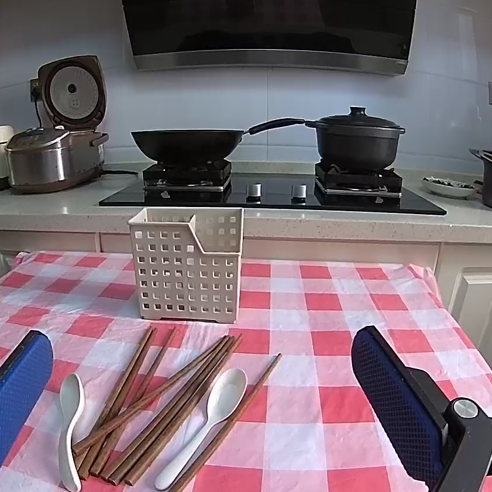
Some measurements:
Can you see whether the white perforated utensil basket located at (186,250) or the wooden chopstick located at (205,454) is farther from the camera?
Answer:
the white perforated utensil basket
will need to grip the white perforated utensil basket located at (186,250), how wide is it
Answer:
143 millimetres
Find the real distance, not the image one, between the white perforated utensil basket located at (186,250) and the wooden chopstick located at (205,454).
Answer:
261 millimetres
